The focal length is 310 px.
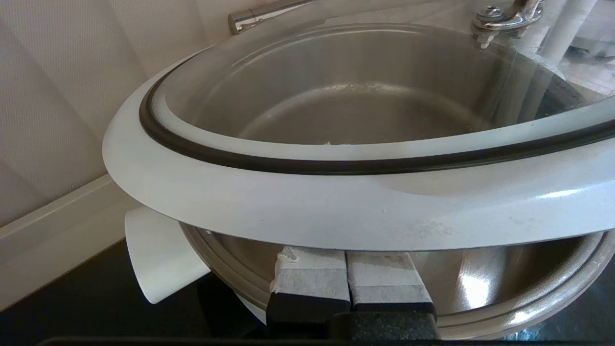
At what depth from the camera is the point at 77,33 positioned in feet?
0.84

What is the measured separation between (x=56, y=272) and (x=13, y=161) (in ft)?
0.37

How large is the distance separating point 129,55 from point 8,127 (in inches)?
4.61

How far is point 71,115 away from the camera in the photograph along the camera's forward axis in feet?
0.95

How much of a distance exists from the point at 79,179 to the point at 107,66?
0.13m

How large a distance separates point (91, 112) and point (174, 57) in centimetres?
9.7

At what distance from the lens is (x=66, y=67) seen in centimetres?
26.6

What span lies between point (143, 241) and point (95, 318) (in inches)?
5.18

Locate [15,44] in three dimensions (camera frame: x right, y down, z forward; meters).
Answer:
(-0.225, -0.102, 0.237)

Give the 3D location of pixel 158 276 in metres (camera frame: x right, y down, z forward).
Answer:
(-0.095, 0.063, 0.197)

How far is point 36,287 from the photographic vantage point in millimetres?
291

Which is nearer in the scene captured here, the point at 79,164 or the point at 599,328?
the point at 599,328

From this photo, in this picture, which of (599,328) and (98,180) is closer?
(599,328)

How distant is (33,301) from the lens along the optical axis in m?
0.28

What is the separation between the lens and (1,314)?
277 mm

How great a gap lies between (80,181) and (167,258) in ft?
0.67

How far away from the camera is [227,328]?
0.848 ft

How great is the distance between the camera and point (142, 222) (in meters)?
0.21

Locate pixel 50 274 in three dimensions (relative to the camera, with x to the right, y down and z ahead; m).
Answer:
(-0.251, 0.095, 0.299)

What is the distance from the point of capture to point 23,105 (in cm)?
26.1
